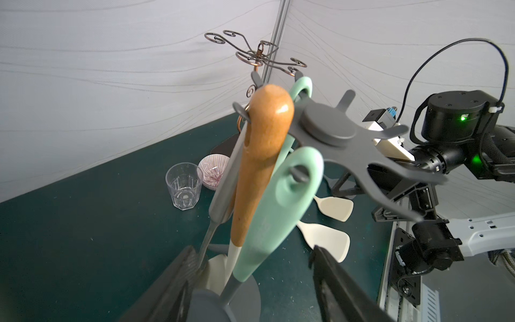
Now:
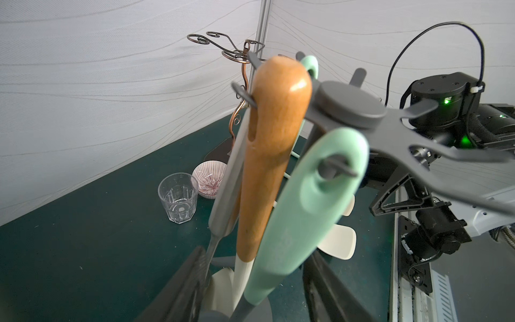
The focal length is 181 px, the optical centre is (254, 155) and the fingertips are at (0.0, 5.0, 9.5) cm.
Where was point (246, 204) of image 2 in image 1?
[240, 196]
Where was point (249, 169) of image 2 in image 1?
[243, 168]
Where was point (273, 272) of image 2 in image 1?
[256, 251]
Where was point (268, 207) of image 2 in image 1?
[257, 199]
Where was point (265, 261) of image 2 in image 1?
[250, 242]
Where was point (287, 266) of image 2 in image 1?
[266, 246]
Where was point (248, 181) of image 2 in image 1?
[242, 177]
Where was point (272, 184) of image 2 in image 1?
[260, 181]
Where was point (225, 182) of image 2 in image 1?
[226, 177]
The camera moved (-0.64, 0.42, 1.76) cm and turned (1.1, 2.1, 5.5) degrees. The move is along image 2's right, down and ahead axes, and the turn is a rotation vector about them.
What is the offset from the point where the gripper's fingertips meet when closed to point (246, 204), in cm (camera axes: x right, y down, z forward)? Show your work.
Match in image 1: (240, 196)
Lens distortion: small
With the camera's turn undone = (240, 196) rotated by (-1.1, -2.1, -5.5) degrees = (237, 201)
Shift in x = 237 - 246 = -9 px, too small to triangulate
Estimated depth ≈ 8.9 cm
Right of the camera ≈ -0.4 cm
Down from the camera ≈ 2.2 cm
From the fingertips = (right, down, depth) - fingertips = (-0.4, 2.2, 8.9) - (0.0, 5.0, 9.5) = (-0.4, -2.8, -0.6) cm
Between the fingers? no
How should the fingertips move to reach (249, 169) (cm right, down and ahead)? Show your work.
Match in image 1: (243, 168)
Lens distortion: small
With the camera's turn undone = (243, 168) rotated by (-1.1, -2.1, -5.5) degrees = (238, 173)
Shift in x = 238 - 249 = -11 px
Pixels from centre = 238 - 254 = -16 px
Depth = (focal length · move right - pixels from centre · move ahead) / shift = (181 · (-0.64) - (-16) · 1.76) / (-11) = (-115.84 - (-28.16)) / (-11) = -87.68 / (-11) = 8.0 cm
Right of the camera = (x - centre x) · depth / focal length = (249 - 254) · 8.0 / 181 = -0.2 cm
Down from the camera = (y - centre y) · depth / focal length = (169 - 155) · 8.0 / 181 = 0.6 cm
From the fingertips = (right, down, depth) - fingertips = (-0.2, 0.6, 8.0) - (0.0, 5.0, 9.5) = (-0.2, -4.4, -1.5) cm
Between the fingers? no
